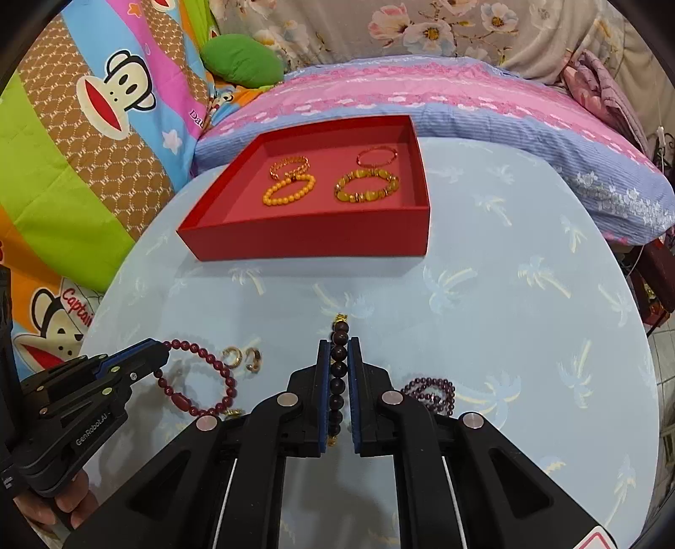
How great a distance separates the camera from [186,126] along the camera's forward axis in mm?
443

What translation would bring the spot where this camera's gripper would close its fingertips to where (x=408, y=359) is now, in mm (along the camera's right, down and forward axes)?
(45, 13, 35)

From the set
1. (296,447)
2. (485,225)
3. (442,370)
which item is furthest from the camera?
(485,225)

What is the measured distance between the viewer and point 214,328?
0.209 meters

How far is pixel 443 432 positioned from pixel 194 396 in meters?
0.188

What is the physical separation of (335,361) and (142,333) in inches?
9.16

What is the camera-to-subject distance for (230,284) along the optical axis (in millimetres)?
236

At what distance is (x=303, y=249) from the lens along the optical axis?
0.740ft

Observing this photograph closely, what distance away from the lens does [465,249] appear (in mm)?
208

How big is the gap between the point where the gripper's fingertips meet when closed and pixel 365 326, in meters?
0.058

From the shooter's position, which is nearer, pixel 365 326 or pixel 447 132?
pixel 365 326

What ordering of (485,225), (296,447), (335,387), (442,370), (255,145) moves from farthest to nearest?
1. (255,145)
2. (485,225)
3. (442,370)
4. (335,387)
5. (296,447)

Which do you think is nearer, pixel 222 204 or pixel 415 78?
pixel 222 204

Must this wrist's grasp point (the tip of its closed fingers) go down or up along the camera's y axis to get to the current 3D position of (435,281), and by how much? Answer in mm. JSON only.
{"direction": "up", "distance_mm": 39}

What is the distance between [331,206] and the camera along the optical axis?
27.7cm

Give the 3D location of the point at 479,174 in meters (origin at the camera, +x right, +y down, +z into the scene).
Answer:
(0.174, -0.136, 0.271)

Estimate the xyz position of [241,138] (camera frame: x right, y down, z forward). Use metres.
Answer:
(-0.197, -0.295, 0.444)

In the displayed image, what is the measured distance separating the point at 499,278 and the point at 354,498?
0.190m

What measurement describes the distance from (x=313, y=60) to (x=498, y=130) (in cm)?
98.9

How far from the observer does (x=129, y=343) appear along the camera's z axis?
21.6cm

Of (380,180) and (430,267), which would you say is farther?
(380,180)

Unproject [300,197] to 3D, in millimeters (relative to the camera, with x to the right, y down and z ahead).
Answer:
(-46, -103, 297)

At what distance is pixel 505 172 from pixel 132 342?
495 millimetres

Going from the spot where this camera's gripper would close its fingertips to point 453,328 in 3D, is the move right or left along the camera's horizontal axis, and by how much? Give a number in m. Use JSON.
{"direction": "right", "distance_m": 0.079}

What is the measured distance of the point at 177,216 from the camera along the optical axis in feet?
1.159

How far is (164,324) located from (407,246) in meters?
0.246

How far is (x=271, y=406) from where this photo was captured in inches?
2.89
